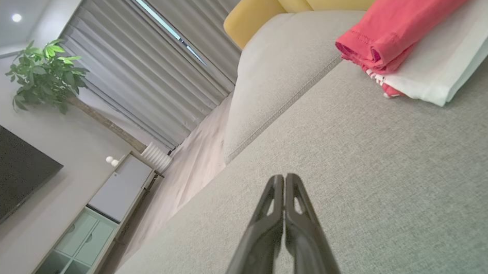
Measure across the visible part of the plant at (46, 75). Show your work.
Real size: about 66.8 cm
Opposite edges: (44, 103), (49, 42)
Apparent size = sqrt((49 - 44)^2 + (103 - 42)^2) = 61 px
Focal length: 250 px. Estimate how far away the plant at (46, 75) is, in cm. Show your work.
Depth = focal length * real size / apparent size = 250 * 66.8 / 61 = 273.8 cm
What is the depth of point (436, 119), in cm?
19.1
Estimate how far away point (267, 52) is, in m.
1.021
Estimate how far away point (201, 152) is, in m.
2.542
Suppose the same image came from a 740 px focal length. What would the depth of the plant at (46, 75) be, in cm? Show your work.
Depth = focal length * real size / apparent size = 740 * 66.8 / 61 = 810.4 cm
